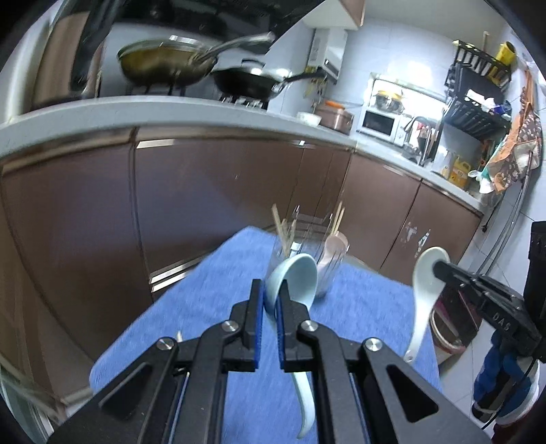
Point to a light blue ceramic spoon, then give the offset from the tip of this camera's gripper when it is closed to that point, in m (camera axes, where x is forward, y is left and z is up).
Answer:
(297, 277), offset (0.000, -0.018, 0.004)

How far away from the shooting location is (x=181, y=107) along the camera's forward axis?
304mm

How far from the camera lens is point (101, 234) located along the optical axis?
29.3 cm

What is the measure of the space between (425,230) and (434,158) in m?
0.714

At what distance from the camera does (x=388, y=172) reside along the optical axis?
1.038 m

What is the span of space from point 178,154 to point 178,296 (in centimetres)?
27.5

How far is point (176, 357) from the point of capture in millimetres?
62

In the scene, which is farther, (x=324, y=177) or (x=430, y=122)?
(x=430, y=122)

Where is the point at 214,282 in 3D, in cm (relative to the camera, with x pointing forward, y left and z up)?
(42.2, 11.7, -11.2)

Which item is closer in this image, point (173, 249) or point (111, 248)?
point (111, 248)

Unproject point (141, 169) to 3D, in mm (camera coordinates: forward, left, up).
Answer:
(311, 229, 107)

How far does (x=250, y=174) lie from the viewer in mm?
552

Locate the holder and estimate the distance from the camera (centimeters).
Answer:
(310, 234), 41.5 centimeters

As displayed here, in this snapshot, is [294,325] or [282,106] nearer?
[294,325]

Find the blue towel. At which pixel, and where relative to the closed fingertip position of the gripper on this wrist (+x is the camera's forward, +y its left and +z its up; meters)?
(212,307), offset (0.235, 0.109, -0.113)

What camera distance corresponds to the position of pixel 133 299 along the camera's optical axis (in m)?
0.405

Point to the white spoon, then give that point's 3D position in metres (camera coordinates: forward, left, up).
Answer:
[423,307], at (0.152, -0.149, -0.076)

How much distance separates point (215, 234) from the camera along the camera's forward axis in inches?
21.88

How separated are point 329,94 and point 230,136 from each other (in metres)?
1.631

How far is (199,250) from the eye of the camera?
20.97 inches

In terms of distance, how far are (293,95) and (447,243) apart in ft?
4.750
